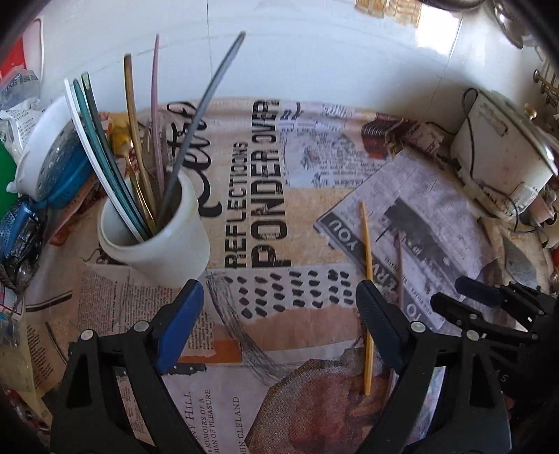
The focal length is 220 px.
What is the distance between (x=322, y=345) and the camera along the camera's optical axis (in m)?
0.183

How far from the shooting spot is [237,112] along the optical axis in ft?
1.054

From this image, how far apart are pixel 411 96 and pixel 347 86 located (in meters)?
0.148

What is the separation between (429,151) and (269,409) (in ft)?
1.632

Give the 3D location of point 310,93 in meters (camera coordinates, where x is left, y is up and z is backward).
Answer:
(-0.054, 0.233, -0.327)

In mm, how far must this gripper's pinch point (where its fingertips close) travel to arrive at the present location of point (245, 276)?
96

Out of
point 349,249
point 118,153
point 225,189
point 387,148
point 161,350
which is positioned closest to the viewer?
point 161,350

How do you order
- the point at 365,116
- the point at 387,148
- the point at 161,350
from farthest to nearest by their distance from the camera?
the point at 387,148
the point at 365,116
the point at 161,350

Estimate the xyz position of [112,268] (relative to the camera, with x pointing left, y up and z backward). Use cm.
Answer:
(20.8, -5.4, -20.3)

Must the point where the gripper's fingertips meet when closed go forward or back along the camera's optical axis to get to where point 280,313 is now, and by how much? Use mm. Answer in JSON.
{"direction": "forward", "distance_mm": 68}

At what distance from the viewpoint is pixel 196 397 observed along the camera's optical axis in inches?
5.66

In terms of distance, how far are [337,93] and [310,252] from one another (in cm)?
29.3

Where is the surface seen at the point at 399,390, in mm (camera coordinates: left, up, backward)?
(-35, -48, -41)

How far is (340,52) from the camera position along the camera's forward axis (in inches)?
10.21

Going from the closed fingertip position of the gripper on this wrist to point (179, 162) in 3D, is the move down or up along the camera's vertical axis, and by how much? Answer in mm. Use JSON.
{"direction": "up", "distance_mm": 85}

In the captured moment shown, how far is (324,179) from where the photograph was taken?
0.301 m

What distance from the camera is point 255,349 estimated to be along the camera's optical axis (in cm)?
17.8

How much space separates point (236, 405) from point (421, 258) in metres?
0.277

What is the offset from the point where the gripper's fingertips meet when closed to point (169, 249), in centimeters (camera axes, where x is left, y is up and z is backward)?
(7.9, 1.7, -1.0)

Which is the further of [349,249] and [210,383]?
[349,249]

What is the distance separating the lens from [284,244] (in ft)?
0.787

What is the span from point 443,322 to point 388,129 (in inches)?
14.57

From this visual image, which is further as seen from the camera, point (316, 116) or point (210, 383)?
point (316, 116)

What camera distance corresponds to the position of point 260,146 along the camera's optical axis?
1.084 ft

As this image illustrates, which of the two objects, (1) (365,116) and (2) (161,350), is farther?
(1) (365,116)

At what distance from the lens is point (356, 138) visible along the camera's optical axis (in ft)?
1.210

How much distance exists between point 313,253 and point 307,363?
0.119m
